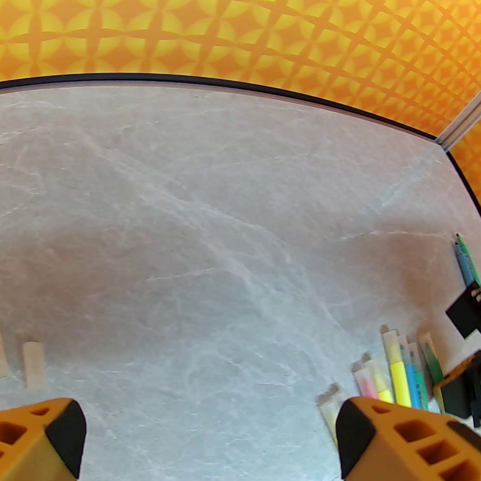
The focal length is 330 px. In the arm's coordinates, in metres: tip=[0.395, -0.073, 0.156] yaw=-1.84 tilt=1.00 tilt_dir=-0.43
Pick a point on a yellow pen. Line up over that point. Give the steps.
Yellow pen: at (391, 339)
Going straight down, the gripper lands at: (136, 410)
Error right in the image ≈ 0.257 m
Error up in the image ≈ 0.055 m
Image right, in the arm's axes = (cos(yaw), sin(yaw)) = (cos(-1.84), sin(-1.84)) = (-0.266, -0.964)
Image up, in the arm's axes = (-sin(yaw), cos(yaw)) = (0.964, -0.266)
Move = error right × image right + error up × image up = 0.257 × (-0.266, -0.964) + 0.055 × (0.964, -0.266) = (-0.015, -0.262) m
Goal = tip + move = (0.395, -0.073) + (-0.015, -0.262) = (0.380, -0.335) m
Length of the move = √((-0.015)² + (-0.262)²) = 0.262 m
Lined up before moving (within 0.02 m)? 0.262 ≥ 0.02, so no
